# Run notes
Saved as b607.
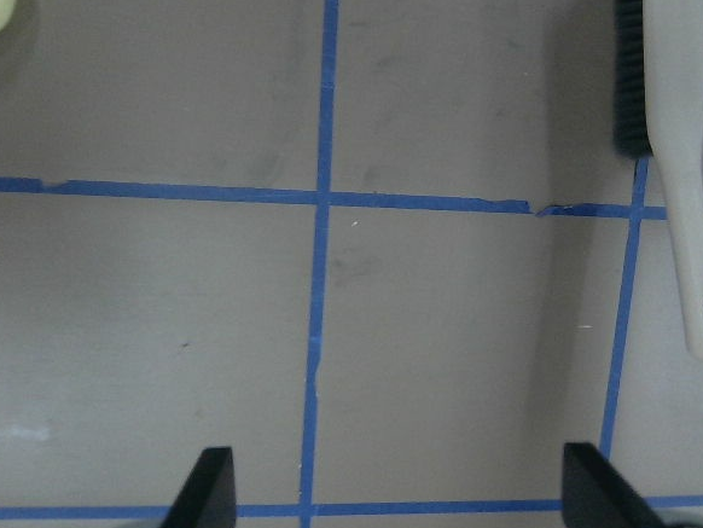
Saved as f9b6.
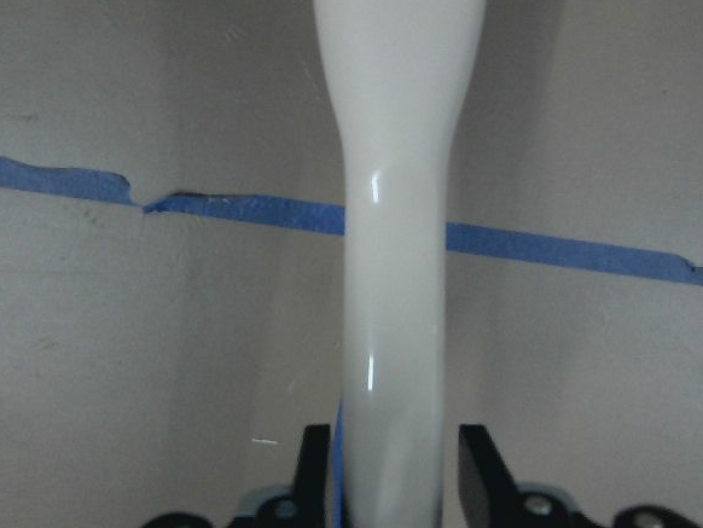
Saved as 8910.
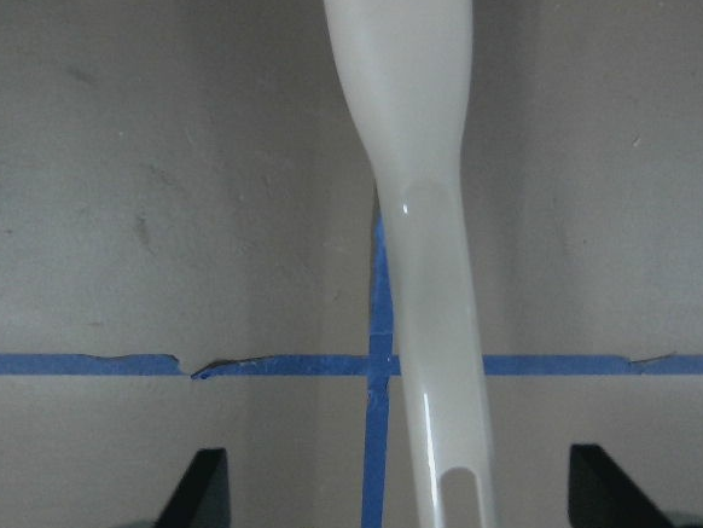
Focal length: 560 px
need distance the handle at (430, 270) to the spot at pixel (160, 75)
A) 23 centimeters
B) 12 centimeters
B)
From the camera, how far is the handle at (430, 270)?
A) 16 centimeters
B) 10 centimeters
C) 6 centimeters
A)
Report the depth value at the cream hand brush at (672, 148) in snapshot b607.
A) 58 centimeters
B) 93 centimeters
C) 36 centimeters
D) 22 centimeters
C)
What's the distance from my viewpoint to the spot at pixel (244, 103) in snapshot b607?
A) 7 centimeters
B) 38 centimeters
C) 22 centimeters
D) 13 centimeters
B)
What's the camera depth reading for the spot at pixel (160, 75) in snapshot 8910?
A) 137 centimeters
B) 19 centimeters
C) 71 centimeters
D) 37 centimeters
B)
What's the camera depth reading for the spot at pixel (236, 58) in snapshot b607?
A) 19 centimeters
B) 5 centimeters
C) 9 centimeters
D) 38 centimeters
D)
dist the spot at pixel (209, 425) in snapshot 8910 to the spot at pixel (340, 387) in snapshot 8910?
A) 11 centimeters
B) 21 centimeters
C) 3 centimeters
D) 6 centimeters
D)
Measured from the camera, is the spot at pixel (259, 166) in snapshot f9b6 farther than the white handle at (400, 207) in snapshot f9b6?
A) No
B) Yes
B)
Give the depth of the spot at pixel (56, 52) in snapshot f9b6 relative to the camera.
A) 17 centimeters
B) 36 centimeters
A)
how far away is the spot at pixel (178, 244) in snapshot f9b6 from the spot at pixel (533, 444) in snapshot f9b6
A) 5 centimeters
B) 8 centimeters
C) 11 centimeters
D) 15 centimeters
D)
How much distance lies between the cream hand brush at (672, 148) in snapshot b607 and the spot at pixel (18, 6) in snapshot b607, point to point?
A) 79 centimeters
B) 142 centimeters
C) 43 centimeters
C)
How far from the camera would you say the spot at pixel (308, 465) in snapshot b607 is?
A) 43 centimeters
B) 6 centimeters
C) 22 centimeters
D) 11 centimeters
A)
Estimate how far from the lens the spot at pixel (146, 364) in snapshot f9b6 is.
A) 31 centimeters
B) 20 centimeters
B)
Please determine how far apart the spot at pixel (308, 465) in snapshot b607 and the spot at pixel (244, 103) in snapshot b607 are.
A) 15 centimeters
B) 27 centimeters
B)
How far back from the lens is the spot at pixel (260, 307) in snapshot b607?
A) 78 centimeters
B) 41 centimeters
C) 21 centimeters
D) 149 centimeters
B)
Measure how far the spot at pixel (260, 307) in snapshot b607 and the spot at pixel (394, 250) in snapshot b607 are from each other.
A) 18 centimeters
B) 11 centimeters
B)
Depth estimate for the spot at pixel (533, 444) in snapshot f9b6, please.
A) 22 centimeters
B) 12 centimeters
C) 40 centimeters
A)
